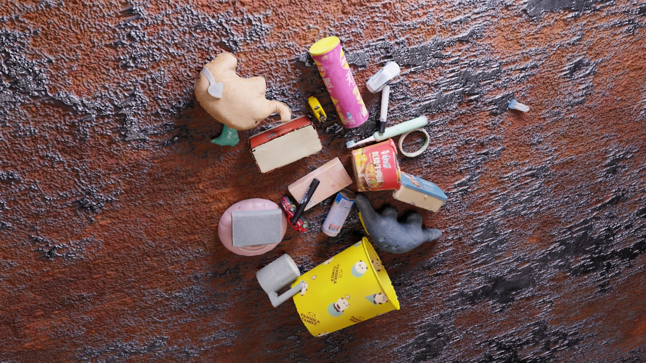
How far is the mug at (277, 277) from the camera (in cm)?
134.2
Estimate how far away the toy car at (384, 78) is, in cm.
111.6
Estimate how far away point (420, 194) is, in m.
1.280
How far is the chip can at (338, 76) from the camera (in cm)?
108.4
